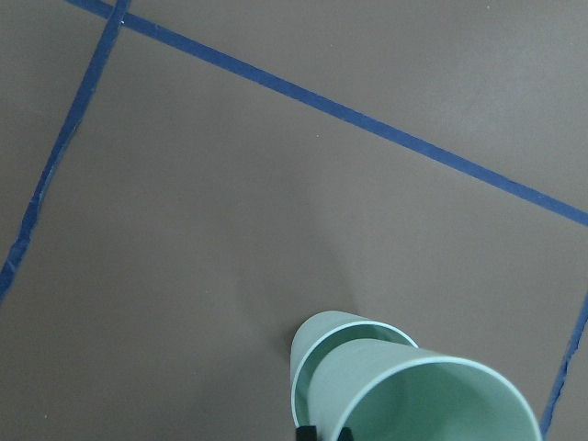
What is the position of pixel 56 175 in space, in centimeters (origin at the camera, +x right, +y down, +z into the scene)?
(-15.6, -3.1, 27.9)

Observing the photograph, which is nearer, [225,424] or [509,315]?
[225,424]

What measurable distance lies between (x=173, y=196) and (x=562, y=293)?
0.294 m

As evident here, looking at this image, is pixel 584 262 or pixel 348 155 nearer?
pixel 348 155

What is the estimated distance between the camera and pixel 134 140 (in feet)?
0.933

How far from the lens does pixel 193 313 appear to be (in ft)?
0.949

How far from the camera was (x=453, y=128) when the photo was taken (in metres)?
0.310

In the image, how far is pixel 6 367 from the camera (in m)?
0.275

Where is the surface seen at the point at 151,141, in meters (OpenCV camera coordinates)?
(-0.096, -0.054, 0.286)

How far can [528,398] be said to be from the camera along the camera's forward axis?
31.7cm

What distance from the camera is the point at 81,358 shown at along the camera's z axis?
280 mm

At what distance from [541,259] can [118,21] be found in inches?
13.54

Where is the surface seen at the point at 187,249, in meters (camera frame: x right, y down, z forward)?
(-0.072, 0.018, 0.289)

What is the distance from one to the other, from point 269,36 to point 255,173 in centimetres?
9.5

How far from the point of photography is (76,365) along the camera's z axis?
280mm

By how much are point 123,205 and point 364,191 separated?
6.48 inches

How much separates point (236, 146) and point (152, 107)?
61 millimetres

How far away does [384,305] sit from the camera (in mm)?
305

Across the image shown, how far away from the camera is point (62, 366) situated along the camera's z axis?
27.9 cm

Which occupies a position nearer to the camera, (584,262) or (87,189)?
(87,189)

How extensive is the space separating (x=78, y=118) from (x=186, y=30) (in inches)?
3.63
